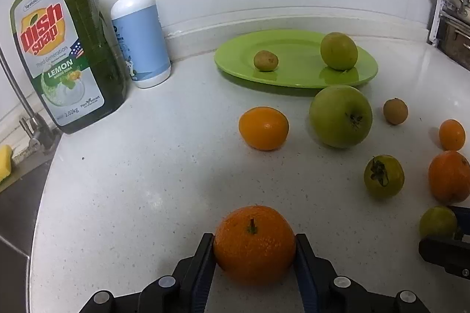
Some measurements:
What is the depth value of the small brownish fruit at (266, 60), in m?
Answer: 0.237
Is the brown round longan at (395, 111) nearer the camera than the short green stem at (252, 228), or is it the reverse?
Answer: short green stem
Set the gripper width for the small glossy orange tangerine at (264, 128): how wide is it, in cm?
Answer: 3.8
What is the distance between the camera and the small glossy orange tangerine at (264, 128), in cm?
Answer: 15.9
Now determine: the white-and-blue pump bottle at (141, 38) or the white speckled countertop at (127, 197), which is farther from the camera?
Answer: white-and-blue pump bottle
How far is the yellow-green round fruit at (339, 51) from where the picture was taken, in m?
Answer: 0.227
